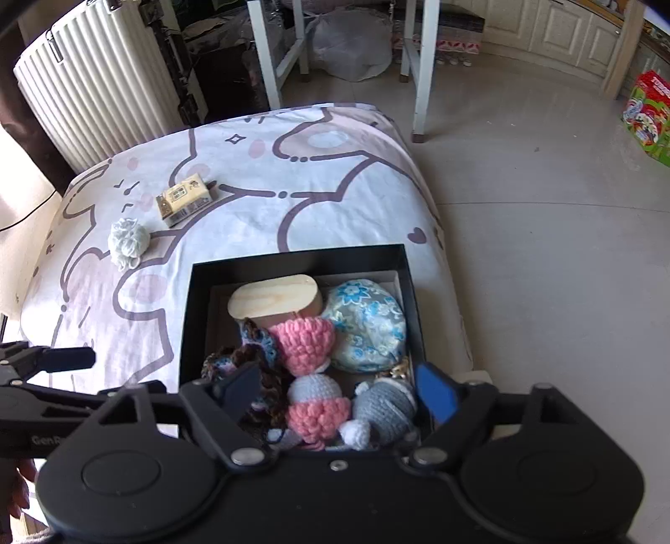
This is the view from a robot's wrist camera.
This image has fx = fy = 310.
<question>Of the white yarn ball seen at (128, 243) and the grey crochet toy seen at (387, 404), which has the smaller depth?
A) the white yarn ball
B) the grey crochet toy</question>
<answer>B</answer>
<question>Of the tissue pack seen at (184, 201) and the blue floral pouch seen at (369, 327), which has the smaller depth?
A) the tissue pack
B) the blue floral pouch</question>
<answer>B</answer>
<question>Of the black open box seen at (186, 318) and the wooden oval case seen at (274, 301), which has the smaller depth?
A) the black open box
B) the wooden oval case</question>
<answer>A</answer>
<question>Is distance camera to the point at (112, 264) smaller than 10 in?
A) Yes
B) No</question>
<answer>B</answer>
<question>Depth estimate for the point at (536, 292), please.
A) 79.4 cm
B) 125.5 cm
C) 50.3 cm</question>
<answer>C</answer>
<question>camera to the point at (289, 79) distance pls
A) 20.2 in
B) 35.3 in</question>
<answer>B</answer>
